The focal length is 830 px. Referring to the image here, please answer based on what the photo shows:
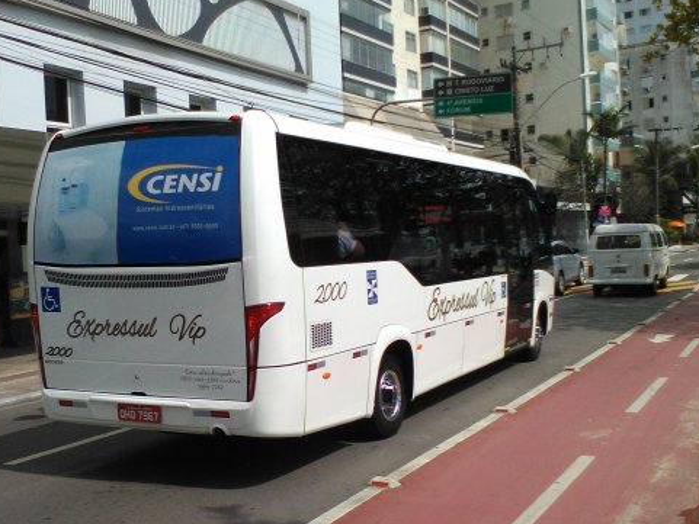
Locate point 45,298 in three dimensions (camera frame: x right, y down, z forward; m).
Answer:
(-2.72, 0.33, 7.31)

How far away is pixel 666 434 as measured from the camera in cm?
833

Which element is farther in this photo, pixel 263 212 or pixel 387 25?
pixel 387 25

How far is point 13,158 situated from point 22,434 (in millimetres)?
6556

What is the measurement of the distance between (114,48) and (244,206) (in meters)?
15.5

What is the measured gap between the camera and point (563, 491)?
650 cm

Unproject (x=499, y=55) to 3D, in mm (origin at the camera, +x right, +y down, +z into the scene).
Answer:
(13658, -18884, 76878)

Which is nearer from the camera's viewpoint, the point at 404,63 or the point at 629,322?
the point at 629,322

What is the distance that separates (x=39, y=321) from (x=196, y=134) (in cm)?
229

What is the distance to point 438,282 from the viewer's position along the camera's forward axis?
30.9 feet

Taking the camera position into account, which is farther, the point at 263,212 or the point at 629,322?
the point at 629,322

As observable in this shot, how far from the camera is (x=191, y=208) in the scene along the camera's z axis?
261 inches

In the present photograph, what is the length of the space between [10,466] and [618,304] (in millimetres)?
18235

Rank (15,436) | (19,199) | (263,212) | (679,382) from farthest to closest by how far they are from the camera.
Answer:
(19,199) > (679,382) > (15,436) > (263,212)

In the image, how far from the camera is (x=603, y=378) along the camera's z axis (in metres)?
11.6

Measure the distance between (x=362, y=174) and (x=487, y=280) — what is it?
3.63 m

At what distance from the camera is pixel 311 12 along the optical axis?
28.0 metres

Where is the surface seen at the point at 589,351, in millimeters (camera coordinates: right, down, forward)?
(4032, 1520, 14173)

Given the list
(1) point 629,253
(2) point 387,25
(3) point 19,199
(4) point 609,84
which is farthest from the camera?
(4) point 609,84

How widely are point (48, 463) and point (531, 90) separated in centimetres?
7410

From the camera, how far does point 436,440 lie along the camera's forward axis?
326 inches

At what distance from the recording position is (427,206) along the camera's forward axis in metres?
9.36

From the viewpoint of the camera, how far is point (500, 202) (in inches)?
468
